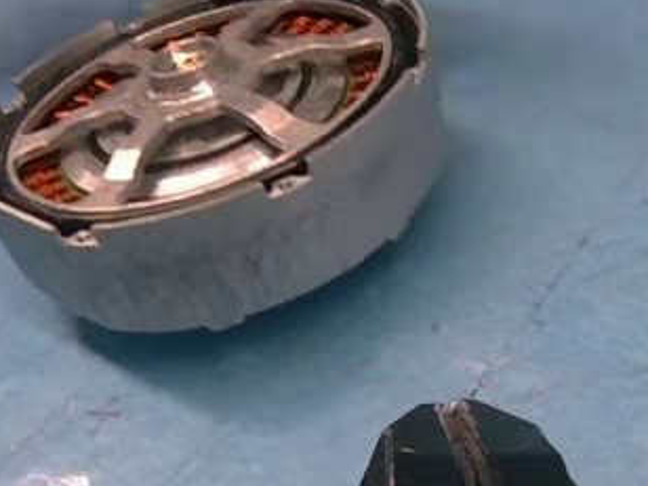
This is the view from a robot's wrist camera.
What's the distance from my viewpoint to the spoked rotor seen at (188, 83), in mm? approx. 174 millimeters
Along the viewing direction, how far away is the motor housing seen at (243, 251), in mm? approx. 143 millimeters
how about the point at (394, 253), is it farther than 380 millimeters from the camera no
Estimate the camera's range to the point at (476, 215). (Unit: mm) approx. 171 millimeters
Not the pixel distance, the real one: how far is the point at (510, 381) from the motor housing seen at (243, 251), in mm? approx. 51 millimeters
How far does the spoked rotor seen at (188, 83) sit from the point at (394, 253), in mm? approx. 54 millimeters
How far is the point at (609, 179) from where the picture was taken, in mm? approx. 167 millimeters
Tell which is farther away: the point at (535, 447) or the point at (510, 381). the point at (510, 381)
